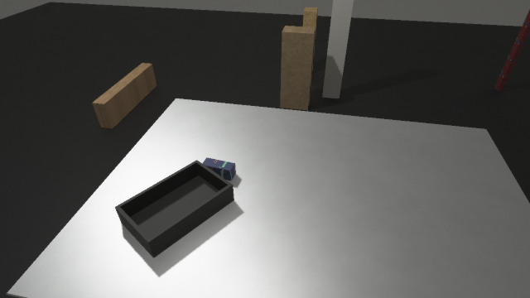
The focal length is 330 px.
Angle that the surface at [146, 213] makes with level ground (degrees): 1°
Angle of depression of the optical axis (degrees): 37°
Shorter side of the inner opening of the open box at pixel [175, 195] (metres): 0.115 m
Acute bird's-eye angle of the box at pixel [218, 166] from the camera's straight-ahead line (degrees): 72°
